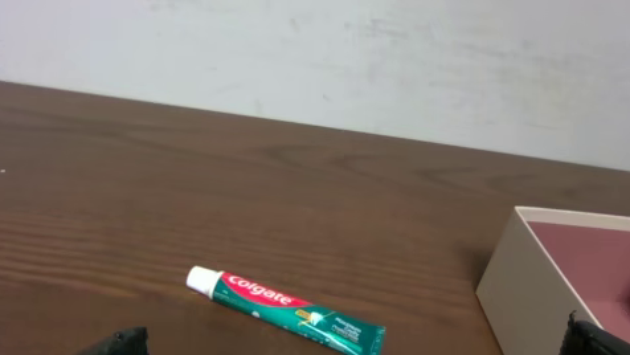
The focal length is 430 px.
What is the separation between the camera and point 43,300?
0.989 feet

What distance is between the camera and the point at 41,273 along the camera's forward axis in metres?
0.321

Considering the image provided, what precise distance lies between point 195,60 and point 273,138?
5.60 inches

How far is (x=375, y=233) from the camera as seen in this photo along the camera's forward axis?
16.31 inches

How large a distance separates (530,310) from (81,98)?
1.881 ft

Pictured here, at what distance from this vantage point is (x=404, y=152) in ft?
1.895

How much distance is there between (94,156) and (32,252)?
0.496ft

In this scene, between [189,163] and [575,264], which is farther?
[189,163]

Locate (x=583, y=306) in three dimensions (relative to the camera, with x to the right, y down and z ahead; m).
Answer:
(0.149, 0.072, 0.224)

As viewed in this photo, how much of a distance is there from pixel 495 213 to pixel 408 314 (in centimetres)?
20.9

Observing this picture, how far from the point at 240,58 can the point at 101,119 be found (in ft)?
0.603

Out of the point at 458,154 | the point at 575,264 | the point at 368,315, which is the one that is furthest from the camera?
the point at 458,154

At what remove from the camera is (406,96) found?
58.9cm

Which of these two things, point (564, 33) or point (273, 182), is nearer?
point (273, 182)

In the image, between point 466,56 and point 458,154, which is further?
point 458,154

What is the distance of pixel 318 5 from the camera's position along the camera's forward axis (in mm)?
531

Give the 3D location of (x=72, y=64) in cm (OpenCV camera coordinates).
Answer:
(-30.9, -14.4, 57.8)

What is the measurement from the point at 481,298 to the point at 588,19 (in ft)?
1.367

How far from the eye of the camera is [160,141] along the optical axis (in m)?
0.515

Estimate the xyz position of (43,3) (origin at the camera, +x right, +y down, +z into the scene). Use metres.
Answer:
(-0.321, -0.206, 0.539)

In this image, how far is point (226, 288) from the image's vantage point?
1.009ft

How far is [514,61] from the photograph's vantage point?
22.07 inches

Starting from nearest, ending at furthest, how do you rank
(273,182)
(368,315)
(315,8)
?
(368,315), (273,182), (315,8)
